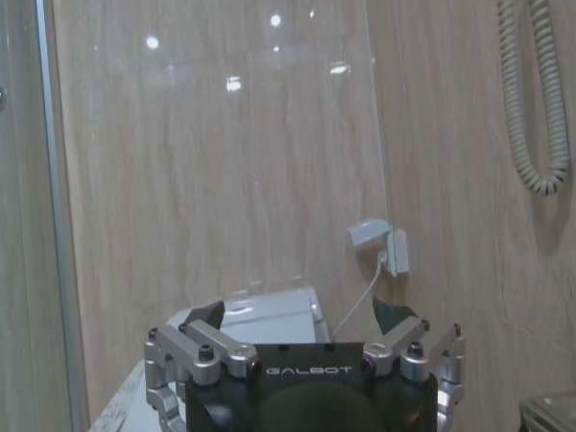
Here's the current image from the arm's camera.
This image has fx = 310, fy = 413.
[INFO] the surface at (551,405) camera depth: 290 mm.
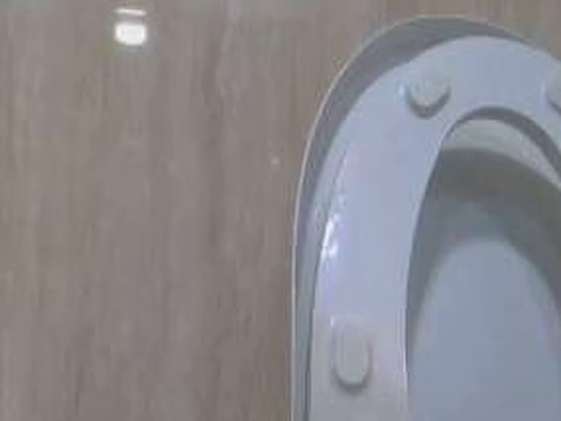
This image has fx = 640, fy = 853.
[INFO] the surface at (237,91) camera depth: 907 mm.
